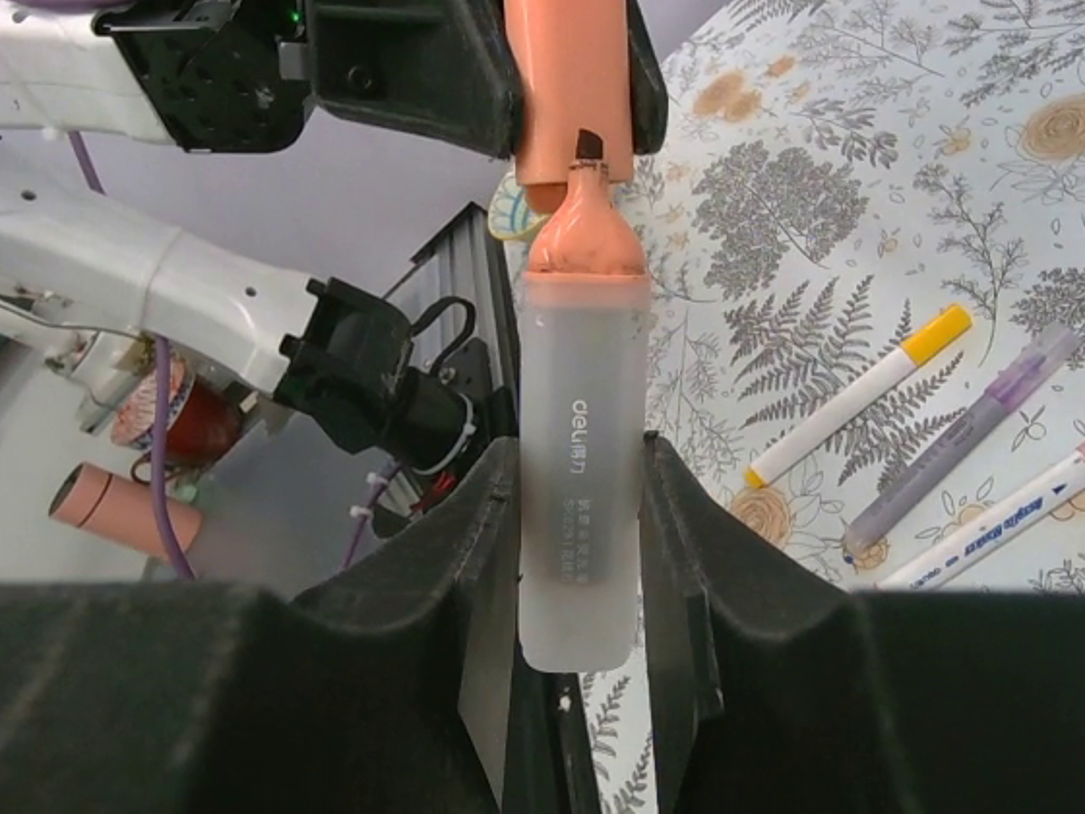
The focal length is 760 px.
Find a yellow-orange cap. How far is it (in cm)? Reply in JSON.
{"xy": [954, 320], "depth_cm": 33.0}
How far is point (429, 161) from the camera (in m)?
0.749
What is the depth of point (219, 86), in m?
0.285
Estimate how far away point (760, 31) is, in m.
0.592
